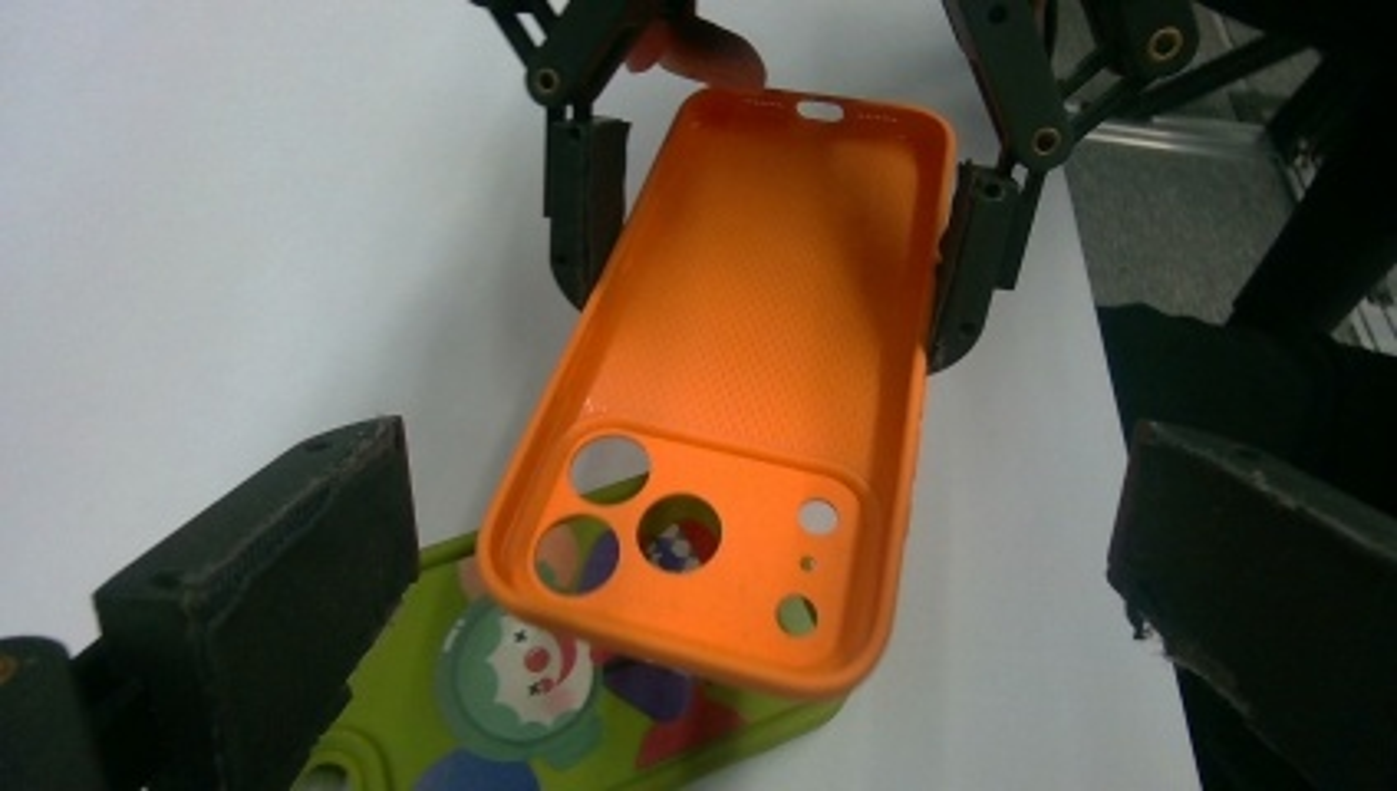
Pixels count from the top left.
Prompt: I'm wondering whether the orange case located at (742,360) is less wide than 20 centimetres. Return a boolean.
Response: True

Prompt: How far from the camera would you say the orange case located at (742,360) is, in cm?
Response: 16.4 centimetres.

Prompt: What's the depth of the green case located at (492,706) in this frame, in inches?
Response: 6.6 inches.

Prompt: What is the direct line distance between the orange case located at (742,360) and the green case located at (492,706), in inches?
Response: 3.9 inches.

